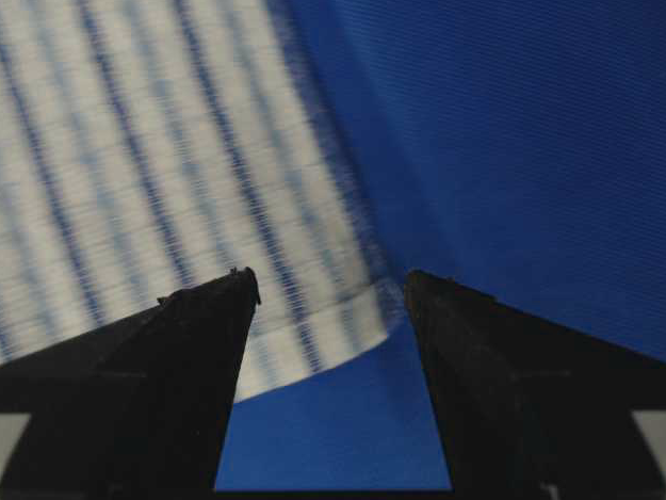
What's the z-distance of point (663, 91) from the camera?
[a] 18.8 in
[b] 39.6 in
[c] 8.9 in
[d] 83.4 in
[c]
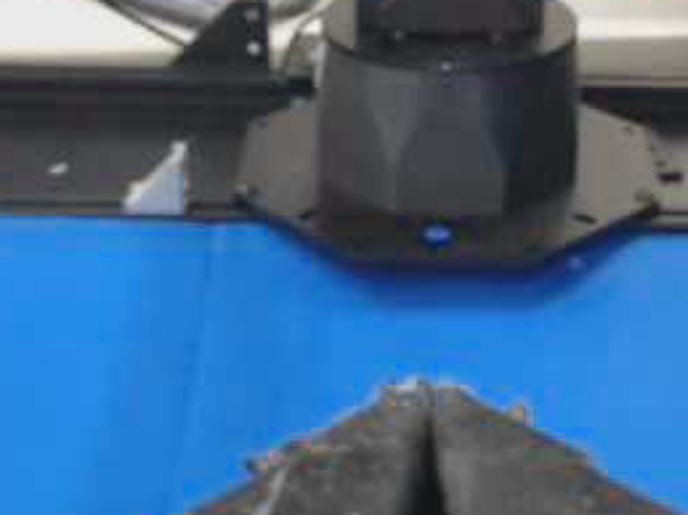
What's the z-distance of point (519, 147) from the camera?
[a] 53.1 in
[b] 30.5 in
[b]
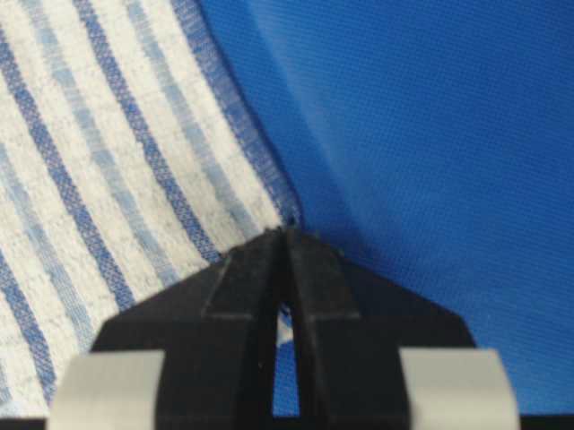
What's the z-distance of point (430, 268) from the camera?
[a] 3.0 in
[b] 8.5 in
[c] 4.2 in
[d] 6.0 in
[d]
